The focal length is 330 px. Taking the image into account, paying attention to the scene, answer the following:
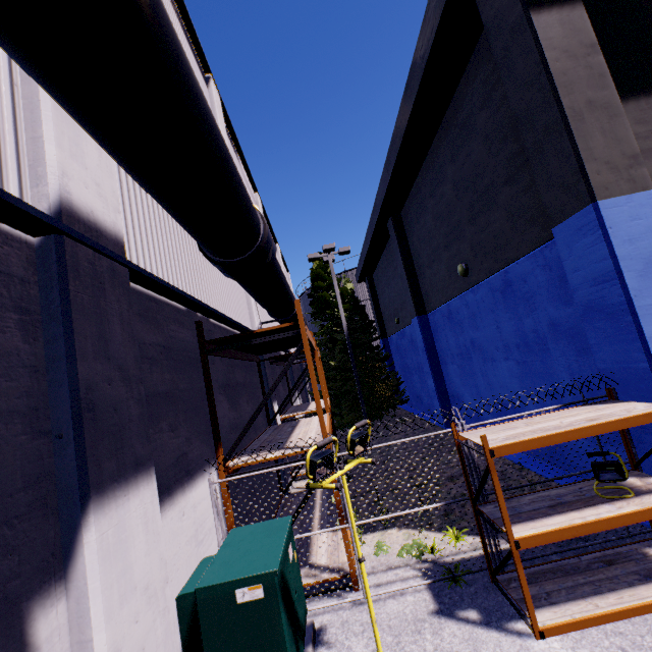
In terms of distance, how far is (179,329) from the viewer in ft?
17.0

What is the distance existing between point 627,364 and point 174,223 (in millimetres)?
7762

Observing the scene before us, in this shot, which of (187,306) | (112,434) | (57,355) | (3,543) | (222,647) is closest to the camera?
(3,543)

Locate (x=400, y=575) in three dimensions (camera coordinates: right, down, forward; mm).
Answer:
(1218, 4050, 5301)

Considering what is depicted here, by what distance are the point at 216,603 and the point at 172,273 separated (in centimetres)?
446

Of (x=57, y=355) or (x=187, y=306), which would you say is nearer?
(x=57, y=355)

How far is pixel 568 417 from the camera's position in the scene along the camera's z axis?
4.59 m

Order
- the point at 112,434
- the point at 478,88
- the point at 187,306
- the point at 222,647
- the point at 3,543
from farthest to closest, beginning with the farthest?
1. the point at 478,88
2. the point at 187,306
3. the point at 222,647
4. the point at 112,434
5. the point at 3,543

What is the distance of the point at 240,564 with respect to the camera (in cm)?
361

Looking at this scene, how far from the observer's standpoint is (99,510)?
253 cm

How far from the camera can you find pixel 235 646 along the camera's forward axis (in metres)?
3.28

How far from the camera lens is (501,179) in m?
7.68

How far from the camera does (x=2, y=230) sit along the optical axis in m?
2.45

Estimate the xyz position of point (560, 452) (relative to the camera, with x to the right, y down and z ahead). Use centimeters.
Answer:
(551, 298, 765)

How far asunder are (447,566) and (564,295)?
5438 mm

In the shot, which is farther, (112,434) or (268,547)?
(268,547)

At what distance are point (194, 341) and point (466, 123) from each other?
8.76 meters

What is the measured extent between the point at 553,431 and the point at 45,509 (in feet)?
17.1

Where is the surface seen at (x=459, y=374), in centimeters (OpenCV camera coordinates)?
(517, 187, 1257)

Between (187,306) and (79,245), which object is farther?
(187,306)

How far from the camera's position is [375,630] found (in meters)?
3.40

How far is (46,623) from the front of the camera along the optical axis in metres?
2.16

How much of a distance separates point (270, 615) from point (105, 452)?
235cm
